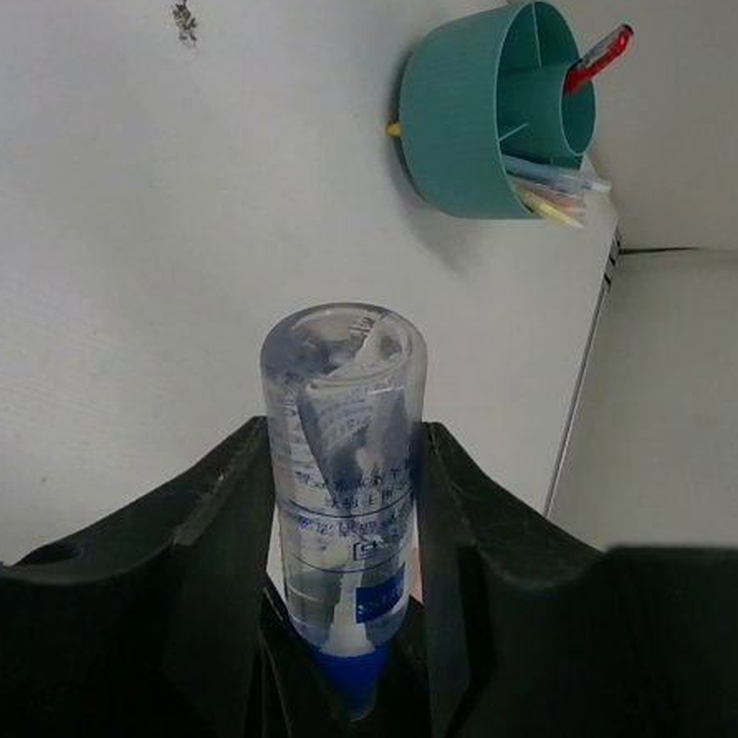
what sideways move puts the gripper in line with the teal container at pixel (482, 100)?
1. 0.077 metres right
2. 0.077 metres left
1
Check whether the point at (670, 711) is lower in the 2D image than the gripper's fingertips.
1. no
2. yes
2
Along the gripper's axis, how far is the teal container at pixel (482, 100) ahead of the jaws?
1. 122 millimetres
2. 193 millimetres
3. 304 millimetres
3
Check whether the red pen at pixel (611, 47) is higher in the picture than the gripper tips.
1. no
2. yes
2
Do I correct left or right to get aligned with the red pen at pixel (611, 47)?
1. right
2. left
1
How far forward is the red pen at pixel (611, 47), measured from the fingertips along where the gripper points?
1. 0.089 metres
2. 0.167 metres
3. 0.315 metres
3
